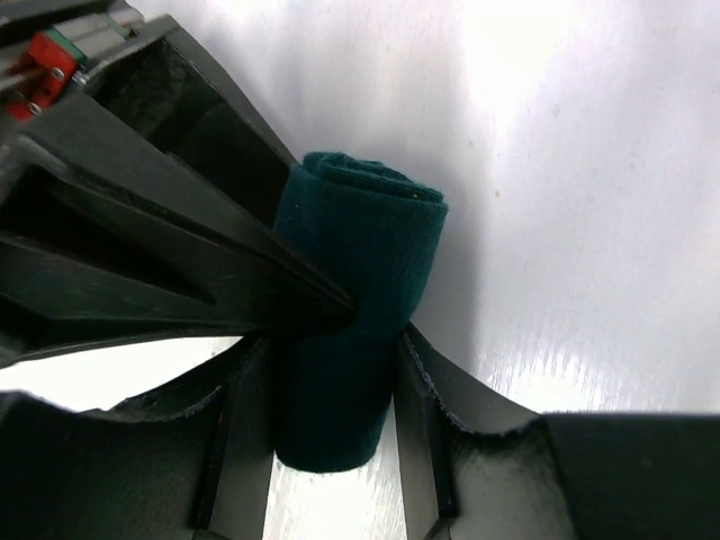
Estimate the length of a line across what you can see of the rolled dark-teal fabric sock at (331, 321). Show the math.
True size ≈ 9.0 cm
Edge pixels: (291, 466), (376, 162)
Apparent size = √((376 − 291)² + (466 − 162)²) = 316 px
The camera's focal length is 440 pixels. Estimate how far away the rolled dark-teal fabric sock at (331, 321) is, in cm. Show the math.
Depth = focal length × true size ÷ apparent size = 440 × 9.0 ÷ 316 = 12.5 cm
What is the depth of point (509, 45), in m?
0.14
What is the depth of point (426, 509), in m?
0.07
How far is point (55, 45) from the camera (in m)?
0.09
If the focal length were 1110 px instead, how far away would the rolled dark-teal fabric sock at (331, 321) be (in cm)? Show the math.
Depth = focal length × true size ÷ apparent size = 1110 × 9.0 ÷ 316 = 31.6 cm
